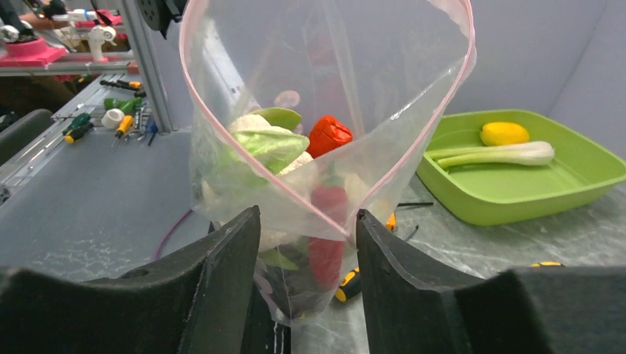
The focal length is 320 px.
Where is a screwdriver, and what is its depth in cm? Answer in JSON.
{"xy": [125, 127], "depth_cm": 75.7}
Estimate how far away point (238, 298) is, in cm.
10.7
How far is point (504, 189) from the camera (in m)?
0.627
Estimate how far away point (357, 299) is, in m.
0.435
